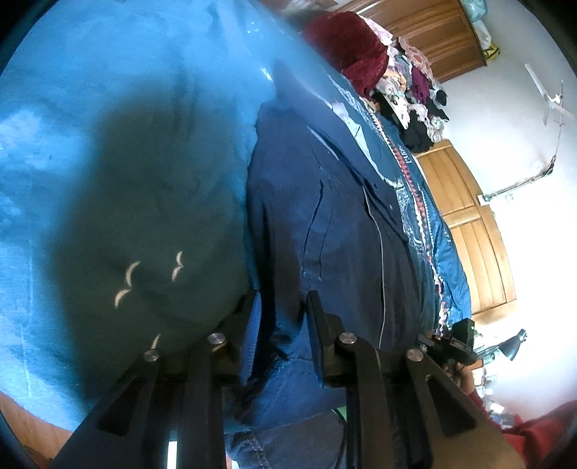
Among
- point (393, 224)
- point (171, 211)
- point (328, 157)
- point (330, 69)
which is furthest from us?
point (330, 69)

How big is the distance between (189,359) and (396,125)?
2.032 meters

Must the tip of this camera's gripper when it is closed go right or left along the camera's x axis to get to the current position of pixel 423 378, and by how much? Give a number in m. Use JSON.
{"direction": "right", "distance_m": 0.047}

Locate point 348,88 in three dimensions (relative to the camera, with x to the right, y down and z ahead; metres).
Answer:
(0.370, -0.915, 1.060)

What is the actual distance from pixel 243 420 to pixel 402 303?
1.232ft

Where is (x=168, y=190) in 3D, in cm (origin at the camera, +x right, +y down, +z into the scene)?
(-6.7, -3.0, 11.2)

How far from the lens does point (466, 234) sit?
120.0cm

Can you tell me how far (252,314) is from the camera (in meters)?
0.101

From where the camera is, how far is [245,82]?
0.225 metres

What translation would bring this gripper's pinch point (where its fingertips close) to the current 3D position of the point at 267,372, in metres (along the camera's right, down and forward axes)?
(-0.011, 0.044, -0.012)

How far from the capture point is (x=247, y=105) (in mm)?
212

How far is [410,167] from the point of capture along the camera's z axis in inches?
47.24

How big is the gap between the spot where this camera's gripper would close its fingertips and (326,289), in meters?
0.079

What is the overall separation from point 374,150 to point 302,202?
0.660 meters

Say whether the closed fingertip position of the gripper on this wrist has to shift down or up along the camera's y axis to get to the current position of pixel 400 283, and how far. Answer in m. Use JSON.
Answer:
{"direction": "down", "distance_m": 0.047}

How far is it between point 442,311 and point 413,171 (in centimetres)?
89.1

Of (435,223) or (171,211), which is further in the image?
(435,223)

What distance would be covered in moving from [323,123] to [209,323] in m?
0.381

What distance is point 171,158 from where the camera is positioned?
0.116 m

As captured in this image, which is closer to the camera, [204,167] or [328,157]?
[204,167]

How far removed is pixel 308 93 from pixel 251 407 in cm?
54.5

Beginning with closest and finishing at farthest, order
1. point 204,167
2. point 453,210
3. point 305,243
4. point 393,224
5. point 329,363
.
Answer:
point 329,363 < point 204,167 < point 305,243 < point 393,224 < point 453,210

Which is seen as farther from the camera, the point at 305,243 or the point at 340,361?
the point at 305,243

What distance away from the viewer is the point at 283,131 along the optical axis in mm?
241

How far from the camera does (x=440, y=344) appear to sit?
43.1 cm

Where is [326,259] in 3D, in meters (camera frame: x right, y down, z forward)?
(0.040, 0.017, 0.218)

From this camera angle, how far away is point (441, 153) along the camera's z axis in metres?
1.527
